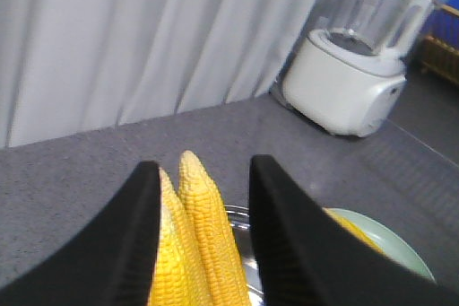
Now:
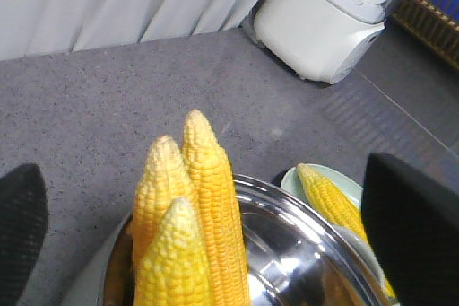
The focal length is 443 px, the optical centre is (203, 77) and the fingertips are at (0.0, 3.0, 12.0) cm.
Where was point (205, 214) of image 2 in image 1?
[200, 232]
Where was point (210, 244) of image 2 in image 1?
[206, 258]
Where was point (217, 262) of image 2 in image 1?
[214, 274]
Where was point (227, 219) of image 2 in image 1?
[219, 237]
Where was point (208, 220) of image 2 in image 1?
[202, 237]
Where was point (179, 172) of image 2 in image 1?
[168, 193]
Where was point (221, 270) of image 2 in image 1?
[218, 281]
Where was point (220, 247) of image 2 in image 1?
[215, 260]
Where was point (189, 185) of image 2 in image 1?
[177, 203]
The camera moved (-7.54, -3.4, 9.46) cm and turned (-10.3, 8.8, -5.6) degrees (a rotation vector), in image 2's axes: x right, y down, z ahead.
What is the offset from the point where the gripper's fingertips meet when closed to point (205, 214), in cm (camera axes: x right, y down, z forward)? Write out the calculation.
Same point in image 1: (200, 232)
Lens distortion: small
Without the rotation = (200, 232) rotated by (10.3, -8.8, 5.6) degrees = (122, 144)
Disparity in x = 122 - 205 = -83 px
Pixels from centre = 122 - 203 = -81 px
Depth = (focal length * move right - pixels from centre * move ahead) / disparity = (443 * (-7.54) - (-81) * 9.46) / (-83) = (-3340.22 - (-766.26)) / (-83) = -2573.96 / (-83) = 31.0 cm
Right of the camera = (x - centre x) * depth / focal length = (205 - 203) * 31.0 / 443 = 0.1 cm
Down from the camera = (y - centre y) * depth / focal length = (214 - 77) * 31.0 / 443 = 9.6 cm
Offset = (right, down, depth) - fingertips = (0.1, 9.6, 31.0) - (0.0, 3.0, 12.0) = (0.1, 6.6, 19.0) cm
If I closed now, would that point be between the fingertips? no
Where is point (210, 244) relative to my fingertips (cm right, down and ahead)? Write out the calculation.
Same point in image 1: (206, 258)
Lens distortion: small
Without the rotation = (206, 258) rotated by (10.3, -8.8, 5.6) degrees = (126, 168)
Disparity in x = 126 - 210 = -84 px
Pixels from centre = 126 - 203 = -77 px
Depth = (focal length * move right - pixels from centre * move ahead) / disparity = (443 * (-7.54) - (-77) * 9.46) / (-84) = (-3340.22 - (-728.42)) / (-84) = -2611.8 / (-84) = 31.1 cm
Right of the camera = (x - centre x) * depth / focal length = (210 - 203) * 31.1 / 443 = 0.5 cm
Down from the camera = (y - centre y) * depth / focal length = (244 - 77) * 31.1 / 443 = 11.7 cm
Offset = (right, down, depth) - fingertips = (0.5, 11.7, 31.1) - (0.0, 3.0, 12.0) = (0.5, 8.7, 19.1) cm
If I closed now, would that point be between the fingertips? no
